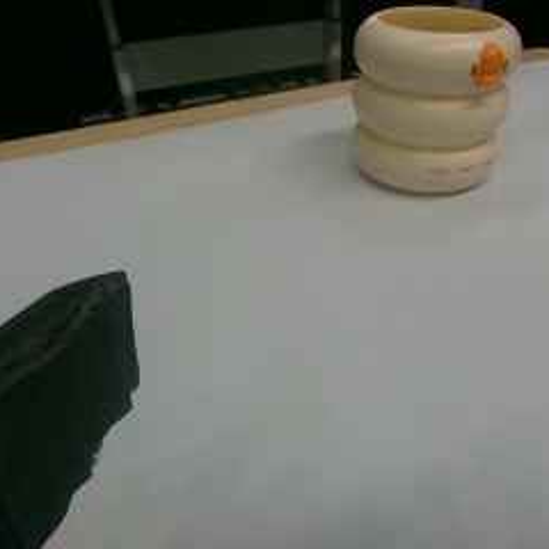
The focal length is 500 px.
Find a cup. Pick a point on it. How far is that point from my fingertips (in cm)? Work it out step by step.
Where the fingertips would meet: pixel (376, 303), depth ≈ 11.2 cm
Cup: pixel (438, 53), depth ≈ 27.4 cm
Forward = object depth - fingertip depth = 27.4 - 11.2 = 16.2 cm
Right of the fingertips ≈ 5.0 cm
Down from the fingertips ≈ -12.9 cm
Distance = √(forward² + right² + down²) = √(16.2² + 5.0² + (-12.9)²) = 21.3 cm
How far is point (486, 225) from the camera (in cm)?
30.2
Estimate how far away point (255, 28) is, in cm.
165.8
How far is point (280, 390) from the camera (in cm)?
20.3
